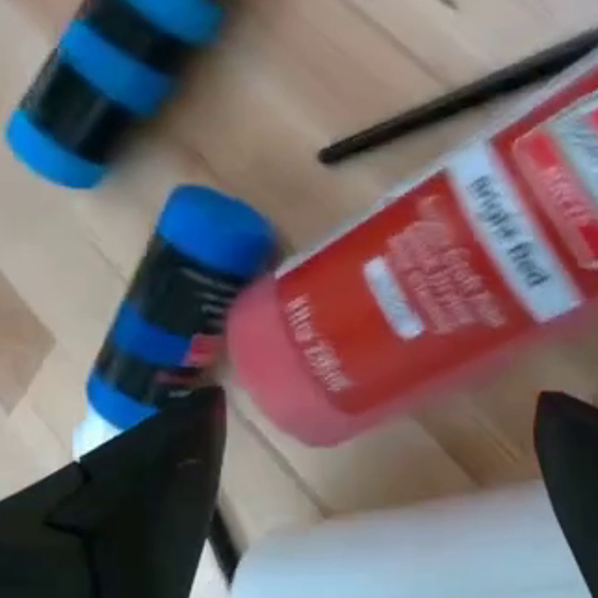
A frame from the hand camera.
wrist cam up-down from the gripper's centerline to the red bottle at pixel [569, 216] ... up 3.2cm
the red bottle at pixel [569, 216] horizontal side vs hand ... right
